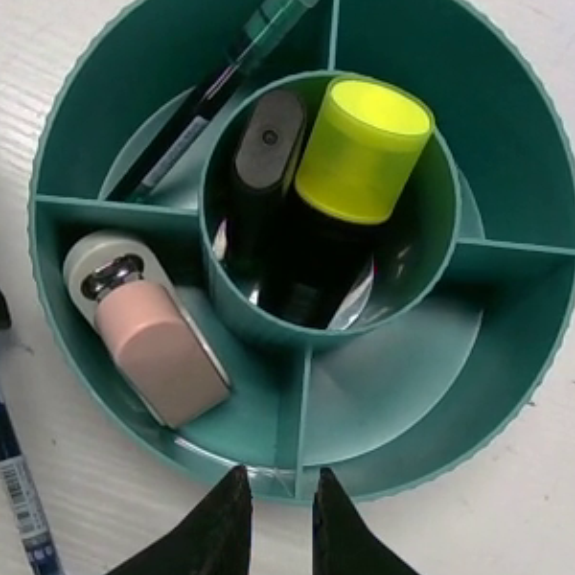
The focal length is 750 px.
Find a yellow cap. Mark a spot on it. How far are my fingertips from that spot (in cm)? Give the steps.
Where the fingertips would meet: pixel (281, 484), depth ≈ 14.9 cm
Yellow cap: pixel (370, 138), depth ≈ 16.9 cm
Ahead = object depth − fingertip depth = 16.9 − 14.9 = 2.0 cm
Right of the fingertips ≈ 1.9 cm
Down from the fingertips ≈ -7.6 cm
Total distance = √(ahead² + right² + down²) = √(2.0² + 1.9² + (-7.6)²) = 8.1 cm
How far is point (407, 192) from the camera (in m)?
0.195
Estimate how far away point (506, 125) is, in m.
0.226
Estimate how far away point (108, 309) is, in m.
0.197
